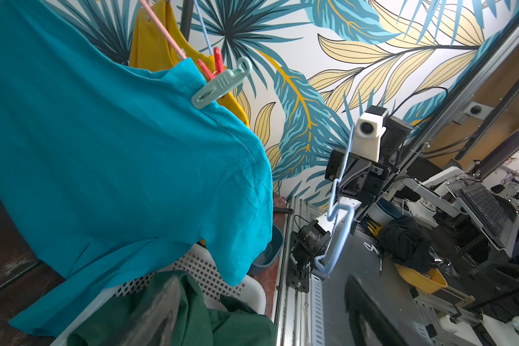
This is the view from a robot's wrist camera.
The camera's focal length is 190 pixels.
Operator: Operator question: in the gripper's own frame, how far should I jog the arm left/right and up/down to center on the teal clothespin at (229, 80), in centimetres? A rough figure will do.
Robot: The gripper should go 3 cm left and 8 cm up.
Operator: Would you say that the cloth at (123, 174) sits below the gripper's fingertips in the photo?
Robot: No.
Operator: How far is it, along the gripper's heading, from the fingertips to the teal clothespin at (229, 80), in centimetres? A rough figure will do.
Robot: 12 cm from the fingertips.
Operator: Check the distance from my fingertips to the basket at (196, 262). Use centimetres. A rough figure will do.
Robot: About 39 cm from the basket at (196, 262).
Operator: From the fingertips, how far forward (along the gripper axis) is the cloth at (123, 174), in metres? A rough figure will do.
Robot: Roughly 0.18 m.
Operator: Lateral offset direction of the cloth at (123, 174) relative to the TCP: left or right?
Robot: Left for the cloth at (123, 174).
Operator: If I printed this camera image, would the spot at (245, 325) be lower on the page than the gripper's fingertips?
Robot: Yes.
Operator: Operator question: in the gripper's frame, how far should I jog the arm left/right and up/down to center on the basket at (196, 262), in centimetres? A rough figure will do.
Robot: In the end effector's frame, pointing the fingers straight at the basket at (196, 262) calls for a shift of 14 cm left and 27 cm down.
